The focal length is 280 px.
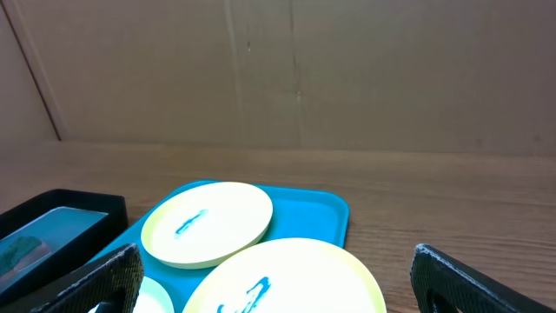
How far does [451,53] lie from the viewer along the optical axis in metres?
0.491

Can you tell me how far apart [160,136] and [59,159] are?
26.7cm

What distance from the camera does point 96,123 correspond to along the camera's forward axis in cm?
83.9

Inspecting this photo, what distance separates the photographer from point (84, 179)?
2.009ft

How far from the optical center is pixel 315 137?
0.638 meters

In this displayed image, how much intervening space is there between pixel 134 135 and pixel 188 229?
0.518m

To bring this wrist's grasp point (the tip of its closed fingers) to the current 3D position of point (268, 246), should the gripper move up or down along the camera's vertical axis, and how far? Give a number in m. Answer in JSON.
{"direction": "down", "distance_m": 0.071}

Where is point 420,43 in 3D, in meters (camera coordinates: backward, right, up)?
(-0.500, 0.258, 0.201)

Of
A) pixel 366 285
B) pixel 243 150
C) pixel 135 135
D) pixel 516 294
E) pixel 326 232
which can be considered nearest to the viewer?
pixel 516 294

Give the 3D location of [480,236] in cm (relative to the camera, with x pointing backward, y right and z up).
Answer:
(-34.4, 25.3, -10.0)

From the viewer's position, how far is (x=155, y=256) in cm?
35.0

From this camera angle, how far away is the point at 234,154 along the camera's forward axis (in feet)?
2.173

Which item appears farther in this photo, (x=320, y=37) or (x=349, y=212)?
(x=320, y=37)

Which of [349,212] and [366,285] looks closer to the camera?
[366,285]

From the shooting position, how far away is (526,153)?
517 millimetres

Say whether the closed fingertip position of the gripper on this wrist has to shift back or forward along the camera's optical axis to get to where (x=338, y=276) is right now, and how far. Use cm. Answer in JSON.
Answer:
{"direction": "forward", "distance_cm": 19.4}

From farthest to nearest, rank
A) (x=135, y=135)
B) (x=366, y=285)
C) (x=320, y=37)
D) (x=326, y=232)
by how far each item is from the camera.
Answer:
(x=135, y=135) > (x=320, y=37) > (x=326, y=232) > (x=366, y=285)

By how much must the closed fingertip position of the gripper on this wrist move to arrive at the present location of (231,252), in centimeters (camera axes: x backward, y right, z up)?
(-24.7, -5.3, -8.3)

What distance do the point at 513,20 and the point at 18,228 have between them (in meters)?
0.861

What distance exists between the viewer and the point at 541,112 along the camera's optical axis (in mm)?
485

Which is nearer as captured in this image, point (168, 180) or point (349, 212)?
point (349, 212)

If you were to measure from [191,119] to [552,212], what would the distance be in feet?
2.308

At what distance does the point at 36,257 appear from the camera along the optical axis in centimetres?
38.0

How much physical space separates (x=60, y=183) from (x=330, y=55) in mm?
637

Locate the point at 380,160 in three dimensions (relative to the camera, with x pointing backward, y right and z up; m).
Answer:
(-0.560, 0.208, -0.010)

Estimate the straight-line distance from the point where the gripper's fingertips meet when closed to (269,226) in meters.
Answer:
0.312

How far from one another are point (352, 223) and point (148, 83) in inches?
24.14
